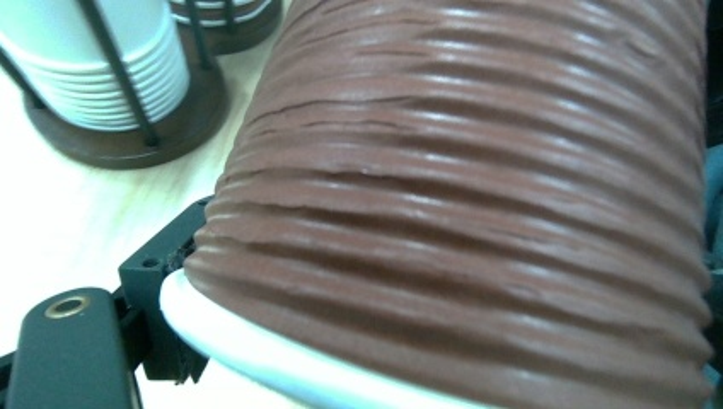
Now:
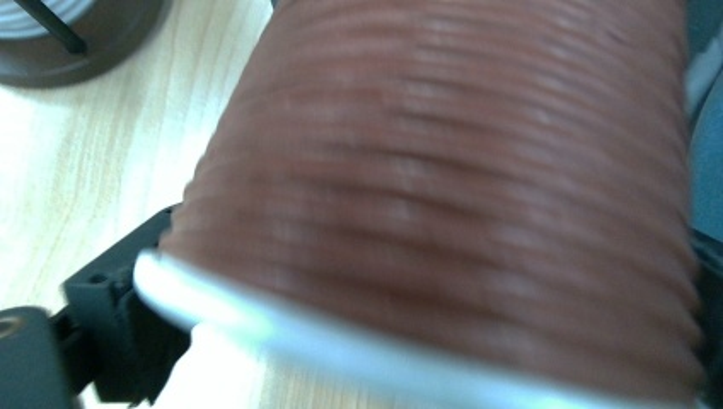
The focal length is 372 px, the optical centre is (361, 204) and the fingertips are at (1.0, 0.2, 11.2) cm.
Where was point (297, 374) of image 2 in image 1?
out of view
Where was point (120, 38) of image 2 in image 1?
[184, 138]
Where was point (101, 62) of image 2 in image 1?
[165, 154]
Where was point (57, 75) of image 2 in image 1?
[129, 160]
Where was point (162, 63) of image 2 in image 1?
[212, 160]
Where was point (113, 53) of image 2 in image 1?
[176, 149]
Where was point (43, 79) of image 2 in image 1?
[118, 162]
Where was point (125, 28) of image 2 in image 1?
[189, 132]
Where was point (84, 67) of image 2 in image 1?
[152, 155]
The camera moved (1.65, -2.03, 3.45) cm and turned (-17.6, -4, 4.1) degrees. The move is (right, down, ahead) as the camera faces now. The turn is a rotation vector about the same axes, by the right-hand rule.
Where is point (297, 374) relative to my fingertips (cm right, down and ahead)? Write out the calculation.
Same point in image 1: out of view, so can't triangulate
Depth by eye ≈ 15.6 cm
Right of the camera = (x - centre x) × depth / focal length = (297 - 361) × 15.6 / 372 = -2.7 cm
Down from the camera = (y - centre y) × depth / focal length = (374 - 204) × 15.6 / 372 = 7.1 cm
From the fingertips = (right, down, depth) - fingertips = (-2.7, 7.1, 15.6) - (1.0, 0.2, 11.2) = (-3.7, 6.9, 4.4) cm
Is that point where the fingertips would close? no
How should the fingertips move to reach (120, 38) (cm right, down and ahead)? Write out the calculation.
Same point in image 1: (184, 138)
Lens distortion: small
With the camera's turn undone = (184, 138) rotated by (17.6, 4, -4.1) degrees = (190, 27)
Parallax in x = 190 - 120 = 70 px
Pixels from centre = 190 - 361 = -171 px
Depth = (focal length × move right - pixels from centre × move ahead) / parallax = (372 × 1.65 - (-171) × 3.45) / 70 = (613.8 - (-589.95)) / 70 = 1203.75 / 70 = 17.2 cm
Right of the camera ≈ -11.3 cm
Down from the camera ≈ -7.8 cm
From the fingertips = (right, down, depth) - fingertips = (-11.3, -7.8, 17.2) - (1.0, 0.2, 11.2) = (-12.3, -8.0, 6.0) cm
Is that point where the fingertips would close? no
